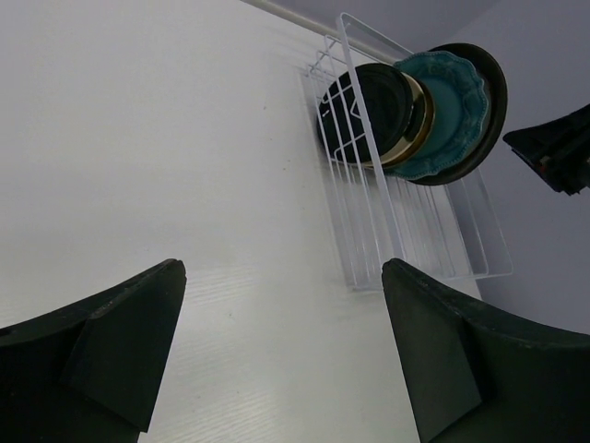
the spot at pixel (495, 258) depth (from camera): 77.3 cm
measured distance the spot at pixel (324, 152) to the spot at pixel (316, 25): 28.7 cm
the spot at pixel (345, 121) depth estimate: 53.5 cm
more distant: the spot at pixel (225, 352) or the spot at pixel (324, 152): The spot at pixel (324, 152)
the spot at pixel (316, 25) depth estimate: 67.6 cm
the spot at pixel (28, 191) depth: 29.7 cm
camera range to the spot at pixel (17, 39): 32.9 cm
